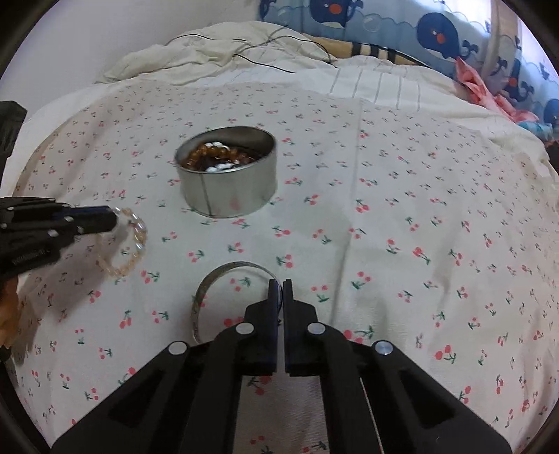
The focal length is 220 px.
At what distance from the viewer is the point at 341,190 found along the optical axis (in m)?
0.194

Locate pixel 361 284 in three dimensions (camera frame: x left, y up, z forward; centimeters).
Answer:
(-5.5, -3.4, 13.6)

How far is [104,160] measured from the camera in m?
0.253

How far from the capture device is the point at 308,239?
0.537 ft

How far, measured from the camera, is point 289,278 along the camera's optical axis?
0.145m

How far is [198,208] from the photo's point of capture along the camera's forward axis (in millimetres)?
188

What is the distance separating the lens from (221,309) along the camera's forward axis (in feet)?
0.439

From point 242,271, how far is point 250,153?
0.136 meters

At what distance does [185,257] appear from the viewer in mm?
157

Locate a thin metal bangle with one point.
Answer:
(209, 290)

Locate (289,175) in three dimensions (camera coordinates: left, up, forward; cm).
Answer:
(-0.9, 6.1, 21.9)

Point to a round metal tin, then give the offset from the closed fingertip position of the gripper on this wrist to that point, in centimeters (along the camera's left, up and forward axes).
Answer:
(227, 196), offset (4.5, 6.8, 4.4)

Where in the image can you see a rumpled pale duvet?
(209, 52)

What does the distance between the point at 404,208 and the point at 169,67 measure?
2.583ft

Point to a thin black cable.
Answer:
[261, 64]

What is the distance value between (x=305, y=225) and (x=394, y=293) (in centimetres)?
8.6

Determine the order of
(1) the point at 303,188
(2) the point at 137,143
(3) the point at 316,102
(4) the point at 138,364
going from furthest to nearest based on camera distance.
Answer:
1. (3) the point at 316,102
2. (2) the point at 137,143
3. (1) the point at 303,188
4. (4) the point at 138,364

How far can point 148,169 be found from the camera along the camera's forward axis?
22.9 cm

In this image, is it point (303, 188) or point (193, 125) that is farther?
point (193, 125)

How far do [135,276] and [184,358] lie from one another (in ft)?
0.403

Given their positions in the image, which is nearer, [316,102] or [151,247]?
[151,247]
